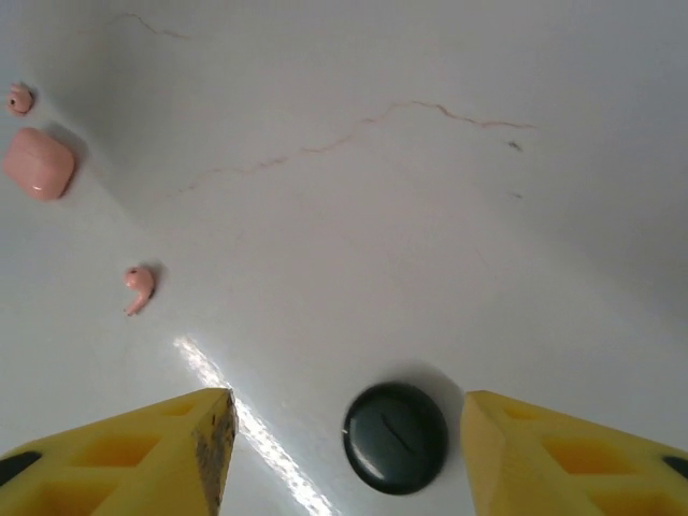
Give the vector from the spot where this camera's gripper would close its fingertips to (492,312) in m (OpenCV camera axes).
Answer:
(0.070, -0.008, 0.103)

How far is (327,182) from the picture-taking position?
23.6 centimetres

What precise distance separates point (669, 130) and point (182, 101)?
10.79 inches

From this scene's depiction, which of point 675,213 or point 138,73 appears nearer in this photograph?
point 675,213

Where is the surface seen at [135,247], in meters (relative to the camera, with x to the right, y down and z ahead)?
(-0.137, -0.006, 0.282)

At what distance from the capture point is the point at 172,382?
0.26m

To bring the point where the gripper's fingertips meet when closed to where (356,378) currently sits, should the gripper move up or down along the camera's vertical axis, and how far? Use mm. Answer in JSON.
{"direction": "down", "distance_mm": 29}

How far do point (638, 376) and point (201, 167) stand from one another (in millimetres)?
257

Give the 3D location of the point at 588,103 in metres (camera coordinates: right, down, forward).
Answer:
(0.115, -0.071, 0.193)

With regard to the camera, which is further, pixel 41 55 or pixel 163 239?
pixel 41 55

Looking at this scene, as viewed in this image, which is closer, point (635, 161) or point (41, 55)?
point (635, 161)

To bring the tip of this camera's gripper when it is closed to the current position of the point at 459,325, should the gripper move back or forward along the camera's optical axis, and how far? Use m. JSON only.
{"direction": "forward", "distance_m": 0.108}

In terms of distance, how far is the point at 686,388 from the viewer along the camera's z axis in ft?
0.55

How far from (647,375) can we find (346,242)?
5.79 inches

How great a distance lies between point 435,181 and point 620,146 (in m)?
0.08

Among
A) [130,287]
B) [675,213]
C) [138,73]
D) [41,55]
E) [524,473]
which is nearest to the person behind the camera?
[524,473]

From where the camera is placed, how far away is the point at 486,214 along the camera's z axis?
0.20 m

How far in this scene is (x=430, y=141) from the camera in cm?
21.8

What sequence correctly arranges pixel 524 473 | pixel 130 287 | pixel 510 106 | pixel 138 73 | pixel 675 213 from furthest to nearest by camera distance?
pixel 138 73
pixel 130 287
pixel 510 106
pixel 675 213
pixel 524 473

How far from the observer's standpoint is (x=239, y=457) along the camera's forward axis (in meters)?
0.23

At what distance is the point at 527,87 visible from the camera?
0.668 ft

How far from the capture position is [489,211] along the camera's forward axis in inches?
7.99

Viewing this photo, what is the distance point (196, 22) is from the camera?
28.8 centimetres

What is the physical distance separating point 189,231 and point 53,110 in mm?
179

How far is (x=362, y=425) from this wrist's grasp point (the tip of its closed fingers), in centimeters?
10.9

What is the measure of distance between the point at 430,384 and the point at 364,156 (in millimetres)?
123

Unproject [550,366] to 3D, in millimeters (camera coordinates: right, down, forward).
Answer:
(93, 49, 185)
